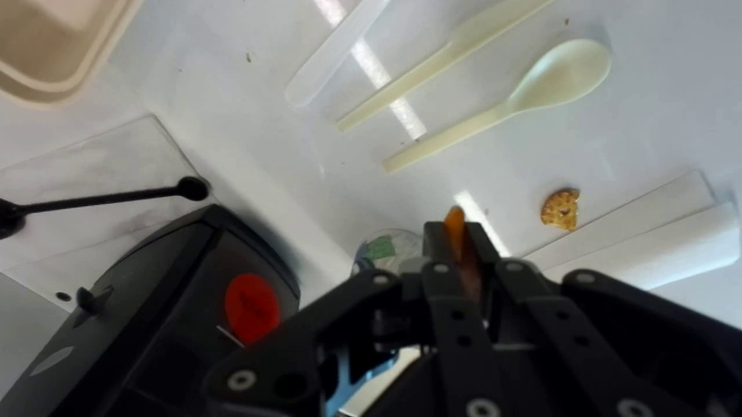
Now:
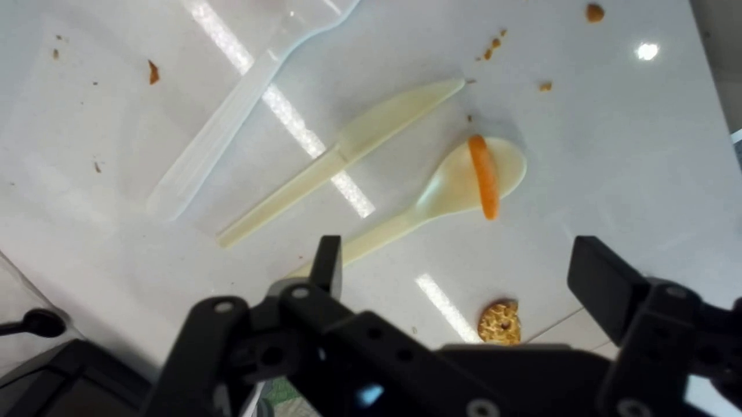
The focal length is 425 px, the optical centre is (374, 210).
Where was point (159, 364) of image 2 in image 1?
[276, 228]
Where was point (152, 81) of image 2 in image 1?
out of view
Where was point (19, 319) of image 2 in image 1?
[174, 185]
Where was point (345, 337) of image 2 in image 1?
on the gripper
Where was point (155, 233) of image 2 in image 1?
[287, 117]
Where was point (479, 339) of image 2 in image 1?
[540, 223]
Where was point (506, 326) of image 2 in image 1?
[566, 212]
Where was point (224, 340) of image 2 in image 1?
on the gripper
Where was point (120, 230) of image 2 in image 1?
[260, 113]
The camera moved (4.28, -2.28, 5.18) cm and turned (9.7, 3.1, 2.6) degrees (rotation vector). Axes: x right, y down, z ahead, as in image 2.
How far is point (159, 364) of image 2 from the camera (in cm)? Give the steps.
Same point in image 1: (276, 228)
Lens distortion: small
Without the rotation = (276, 228) rotated by (-9.7, -3.1, -2.6) degrees = (251, 307)
Shift in x = 251 - 159 = 92 px
Pixels from centre = 251 - 374 = -123 px
Depth = (focal length × move right - pixels from centre × move ahead) / shift = (425 × 4.28 - (-123) × 5.18) / 92 = (1819 - (-637.14)) / 92 = 2456.14 / 92 = 26.7 cm
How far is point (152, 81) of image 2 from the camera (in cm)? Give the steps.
Same point in image 1: out of view, so can't triangulate
Estimated depth ≈ 18.7 cm
